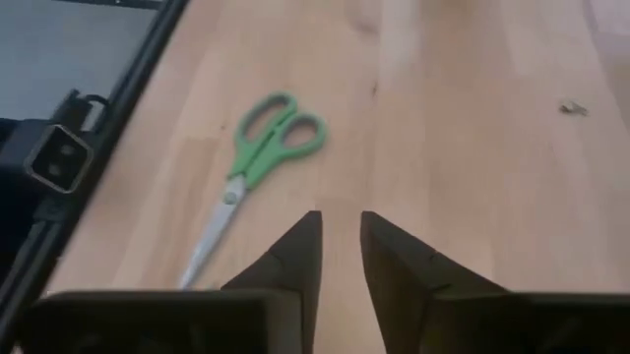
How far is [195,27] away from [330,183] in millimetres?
248

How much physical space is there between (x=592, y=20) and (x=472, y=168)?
0.27 metres

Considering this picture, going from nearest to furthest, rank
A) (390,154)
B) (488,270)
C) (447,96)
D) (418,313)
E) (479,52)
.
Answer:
1. (418,313)
2. (488,270)
3. (390,154)
4. (447,96)
5. (479,52)

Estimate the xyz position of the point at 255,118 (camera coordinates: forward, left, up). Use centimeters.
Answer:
(29.9, 5.5, 5.3)

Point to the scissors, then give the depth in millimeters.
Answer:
(257, 167), 267 millimeters

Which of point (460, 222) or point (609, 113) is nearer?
point (460, 222)

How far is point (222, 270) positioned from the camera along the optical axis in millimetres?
238

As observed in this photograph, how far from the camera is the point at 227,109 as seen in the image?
0.31 m

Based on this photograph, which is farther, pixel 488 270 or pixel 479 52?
pixel 479 52

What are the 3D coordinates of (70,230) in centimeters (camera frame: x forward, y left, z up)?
(25.3, 19.5, -4.4)

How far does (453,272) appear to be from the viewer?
0.218ft

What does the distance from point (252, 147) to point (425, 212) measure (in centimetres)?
15.5

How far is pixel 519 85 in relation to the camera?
12.75 inches

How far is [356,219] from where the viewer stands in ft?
0.84

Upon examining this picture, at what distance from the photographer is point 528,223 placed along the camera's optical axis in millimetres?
256

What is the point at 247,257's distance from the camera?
0.24 m

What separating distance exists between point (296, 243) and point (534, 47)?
398mm

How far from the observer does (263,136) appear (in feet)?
0.93
